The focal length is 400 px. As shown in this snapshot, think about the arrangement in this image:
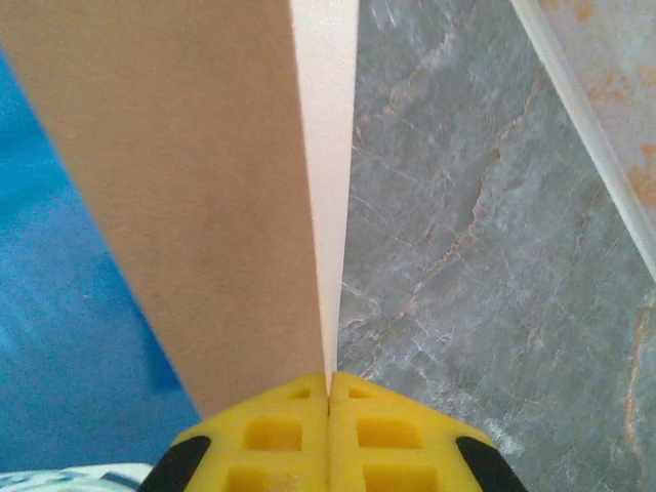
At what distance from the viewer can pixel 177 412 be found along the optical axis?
0.138 m

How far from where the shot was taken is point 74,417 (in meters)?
0.129

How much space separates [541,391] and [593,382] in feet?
0.106

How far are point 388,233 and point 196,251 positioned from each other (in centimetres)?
7.3

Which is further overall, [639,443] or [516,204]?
[639,443]

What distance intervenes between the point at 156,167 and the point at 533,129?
0.157 meters

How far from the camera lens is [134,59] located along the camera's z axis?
5.07 inches

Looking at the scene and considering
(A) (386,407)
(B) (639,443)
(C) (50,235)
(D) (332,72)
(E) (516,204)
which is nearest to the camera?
(A) (386,407)

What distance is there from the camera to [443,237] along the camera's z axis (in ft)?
0.546

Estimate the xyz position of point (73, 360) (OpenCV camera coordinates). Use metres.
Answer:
(-0.084, 0.038, 0.128)

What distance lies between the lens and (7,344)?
0.123m

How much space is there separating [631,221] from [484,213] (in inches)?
3.48

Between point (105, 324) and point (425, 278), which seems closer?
point (105, 324)

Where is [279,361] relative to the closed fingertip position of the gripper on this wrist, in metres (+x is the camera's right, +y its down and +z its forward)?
(-0.020, 0.008, 0.054)

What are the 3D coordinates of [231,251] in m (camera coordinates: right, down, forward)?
(-0.035, 0.003, 0.141)

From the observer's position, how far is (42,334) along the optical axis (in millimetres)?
125

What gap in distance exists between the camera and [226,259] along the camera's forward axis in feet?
0.460

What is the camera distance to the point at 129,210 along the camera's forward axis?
0.428ft

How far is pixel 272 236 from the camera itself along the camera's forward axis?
14.4 centimetres

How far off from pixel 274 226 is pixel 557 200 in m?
0.131

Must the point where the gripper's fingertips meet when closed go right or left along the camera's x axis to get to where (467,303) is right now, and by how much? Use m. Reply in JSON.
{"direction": "right", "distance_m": 0.058}

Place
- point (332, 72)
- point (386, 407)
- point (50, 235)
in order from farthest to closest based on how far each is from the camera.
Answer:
point (332, 72) > point (50, 235) > point (386, 407)

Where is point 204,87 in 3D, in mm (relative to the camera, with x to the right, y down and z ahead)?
(-43, -53, 135)

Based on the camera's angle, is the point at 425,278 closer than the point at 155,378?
No

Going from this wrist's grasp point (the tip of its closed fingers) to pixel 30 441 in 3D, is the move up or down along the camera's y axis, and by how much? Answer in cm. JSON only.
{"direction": "down", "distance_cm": 2.8}

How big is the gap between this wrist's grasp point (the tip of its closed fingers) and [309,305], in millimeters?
59

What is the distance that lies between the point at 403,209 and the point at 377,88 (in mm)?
48
